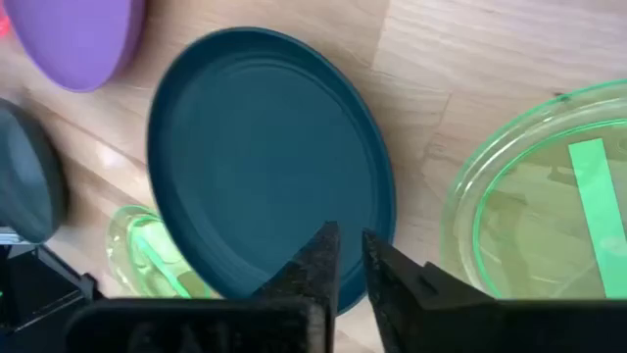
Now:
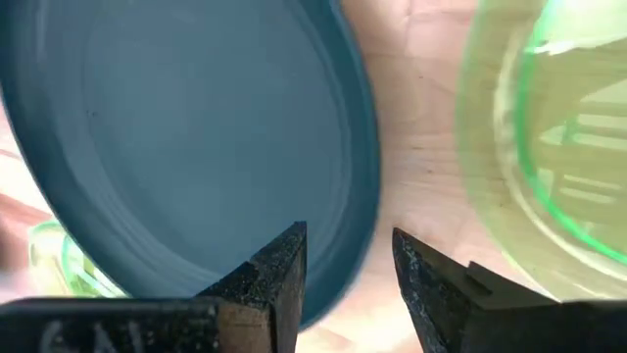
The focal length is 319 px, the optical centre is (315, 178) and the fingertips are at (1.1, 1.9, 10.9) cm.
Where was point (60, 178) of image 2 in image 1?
[167, 189]
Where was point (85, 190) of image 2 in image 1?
[180, 199]
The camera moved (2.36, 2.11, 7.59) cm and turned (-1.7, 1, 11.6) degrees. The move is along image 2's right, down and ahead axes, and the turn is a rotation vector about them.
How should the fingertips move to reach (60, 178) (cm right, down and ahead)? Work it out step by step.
In image 1: (167, 189)
Lens distortion: small
Corrected for the turn = (167, 189) rotated by (1.7, -1, -11.6) degrees = (165, 210)
Disparity in x = 165 - 60 = 105 px
Pixels from centre = 165 - 315 = -150 px
Depth = (focal length · move right - pixels from centre · move ahead) / disparity = (319 · 2.36 - (-150) · 7.59) / 105 = (752.84 - (-1138.5)) / 105 = 1891.34 / 105 = 18.0 cm
Right of the camera ≈ -14.6 cm
Down from the camera ≈ 0.0 cm
From the fingertips = (right, down, depth) - fingertips = (-14.6, 0.0, 18.0) - (1.1, 1.9, 10.9) = (-15.7, -1.9, 7.1) cm
Would the fingertips close on that exact spot? no
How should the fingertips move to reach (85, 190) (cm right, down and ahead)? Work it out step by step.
In image 1: (180, 199)
Lens distortion: small
Corrected for the turn = (180, 199) rotated by (1.7, -1, -11.6) degrees = (180, 217)
Disparity in x = 180 - 85 = 95 px
Pixels from centre = 180 - 315 = -135 px
Depth = (focal length · move right - pixels from centre · move ahead) / disparity = (319 · 2.36 - (-135) · 7.59) / 95 = (752.84 - (-1024.65)) / 95 = 1777.49 / 95 = 18.7 cm
Right of the camera ≈ -13.7 cm
Down from the camera ≈ 0.7 cm
From the fingertips = (right, down, depth) - fingertips = (-13.7, 0.7, 18.7) - (1.1, 1.9, 10.9) = (-14.8, -1.2, 7.8) cm
Would the fingertips close on that exact spot? no
